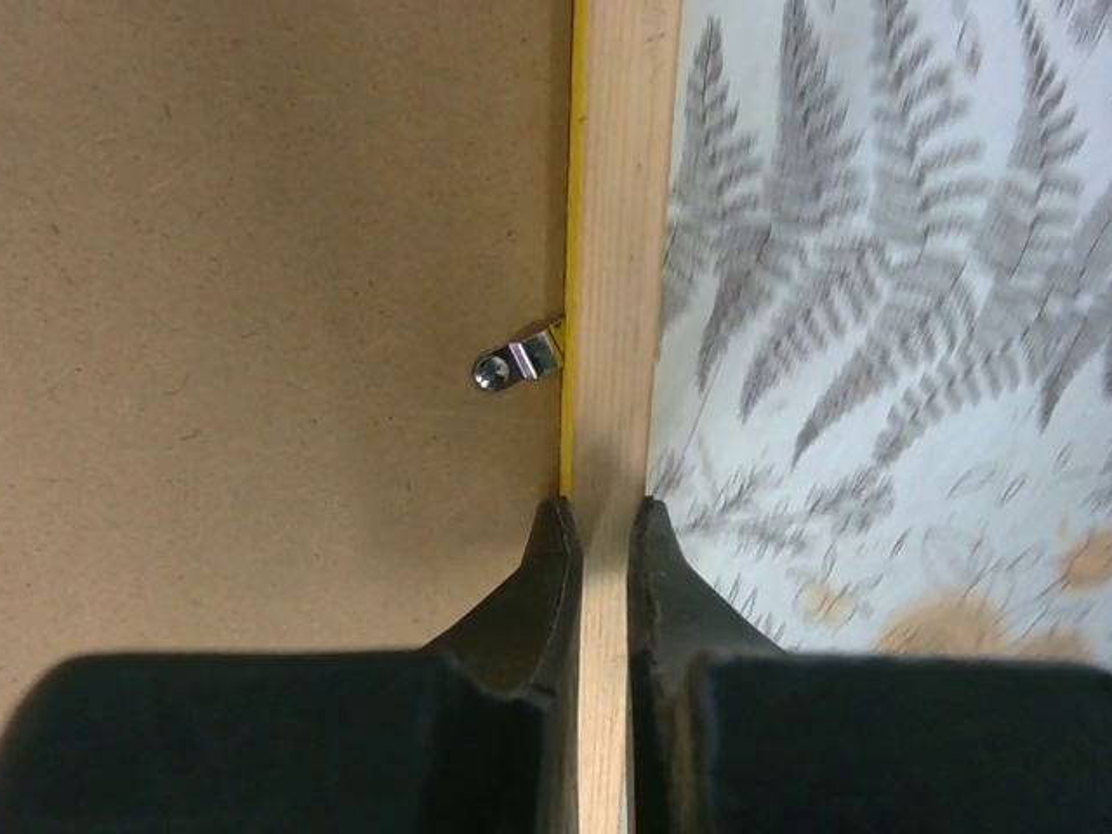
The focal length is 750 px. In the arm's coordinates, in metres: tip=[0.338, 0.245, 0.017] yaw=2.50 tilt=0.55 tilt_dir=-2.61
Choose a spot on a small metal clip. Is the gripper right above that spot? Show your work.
Small metal clip: pixel (513, 364)
Where the gripper would land: (596, 498)
Offset right in the picture ≈ -0.016 m
Offset up in the picture ≈ 0.032 m
Picture right, in the arm's axes = (cos(yaw), sin(yaw)) = (cos(2.50), sin(2.50)) = (-0.801, 0.598)
Picture up, in the arm's axes = (-sin(yaw), cos(yaw)) = (-0.598, -0.801)
Move = offset right * picture right + offset up * picture up = -0.016 * (-0.801, 0.598) + 0.032 * (-0.598, -0.801) = (-0.006, -0.035) m
Target = tip + move = (0.338, 0.245) + (-0.006, -0.035) = (0.332, 0.210) m
Length of the move = sqrt((-0.006)^2 + (-0.035)^2) = 0.036 m
Lined up (within 0.02 m)? 0.036 >= 0.02, so no
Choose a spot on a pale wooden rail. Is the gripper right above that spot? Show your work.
Pale wooden rail: pixel (622, 263)
Where the gripper would land: (596, 498)
Offset right in the picture ≈ 0.004 m
Offset up in the picture ≈ 0.050 m
Picture right, in the arm's axes = (cos(yaw), sin(yaw)) = (cos(2.50), sin(2.50)) = (-0.801, 0.598)
Picture up, in the arm's axes = (-sin(yaw), cos(yaw)) = (-0.598, -0.801)
Move = offset right * picture right + offset up * picture up = 0.004 * (-0.801, 0.598) + 0.050 * (-0.598, -0.801) = (-0.033, -0.038) m
Target = tip + move = (0.338, 0.245) + (-0.033, -0.038) = (0.305, 0.207) m
Length of the move = sqrt((-0.033)^2 + (-0.038)^2) = 0.050 m
Lined up (within 0.02 m)? 0.050 >= 0.02, so no
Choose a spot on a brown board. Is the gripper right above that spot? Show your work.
Brown board: pixel (214, 348)
Where the gripper would land: (596, 498)
Offset right in the picture ≈ -0.066 m
Offset up in the picture ≈ 0.038 m
Picture right, in the arm's axes = (cos(yaw), sin(yaw)) = (cos(2.50), sin(2.50)) = (-0.801, 0.598)
Picture up, in the arm's axes = (-sin(yaw), cos(yaw)) = (-0.598, -0.801)
Move = offset right * picture right + offset up * picture up = -0.066 * (-0.801, 0.598) + 0.038 * (-0.598, -0.801) = (0.030, -0.070) m
Target = tip + move = (0.338, 0.245) + (0.030, -0.070) = (0.368, 0.175) m
Length of the move = sqrt(0.030^2 + (-0.070)^2) = 0.076 m
Lined up (within 0.02 m)? 0.076 >= 0.02, so no
